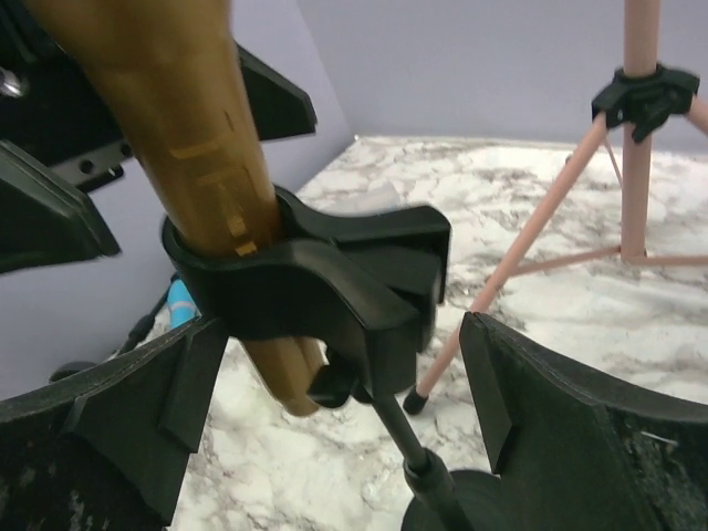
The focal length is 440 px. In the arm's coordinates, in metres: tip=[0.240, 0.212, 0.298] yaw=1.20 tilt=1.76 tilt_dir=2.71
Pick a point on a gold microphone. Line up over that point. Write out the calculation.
Gold microphone: at (158, 60)
Where the gripper would land: (340, 325)
Gap right in the picture ≈ -0.004 m
Gap up in the picture ≈ -0.004 m
Picture right, in the arm's axes = (cos(yaw), sin(yaw)) = (cos(1.20), sin(1.20)) = (0.362, 0.932)
Picture up, in the arm's axes = (-sin(yaw), cos(yaw)) = (-0.932, 0.362)
Move = gap right * picture right + gap up * picture up = -0.004 * (0.362, 0.932) + (-0.004) * (-0.932, 0.362) = (0.002, -0.005) m
Goal = tip + move = (0.240, 0.212) + (0.002, -0.005) = (0.242, 0.207) m
Length of the move = sqrt(0.002^2 + (-0.005)^2) = 0.005 m
Already lined up (within 0.02 m)? 0.005 < 0.02, so yes
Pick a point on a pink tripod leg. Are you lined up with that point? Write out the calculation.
Pink tripod leg: at (595, 135)
Where the gripper would land: (340, 325)
Gap right in the picture ≈ 0.162 m
Gap up in the picture ≈ 0.194 m
Picture right, in the arm's axes = (cos(yaw), sin(yaw)) = (cos(1.20), sin(1.20)) = (0.362, 0.932)
Picture up, in the arm's axes = (-sin(yaw), cos(yaw)) = (-0.932, 0.362)
Move = gap right * picture right + gap up * picture up = 0.162 * (0.362, 0.932) + 0.194 * (-0.932, 0.362) = (-0.122, 0.221) m
Goal = tip + move = (0.240, 0.212) + (-0.122, 0.221) = (0.118, 0.433) m
Length of the move = sqrt((-0.122)^2 + 0.221^2) = 0.252 m
Lined up (within 0.02 m)? 0.252 >= 0.02, so no
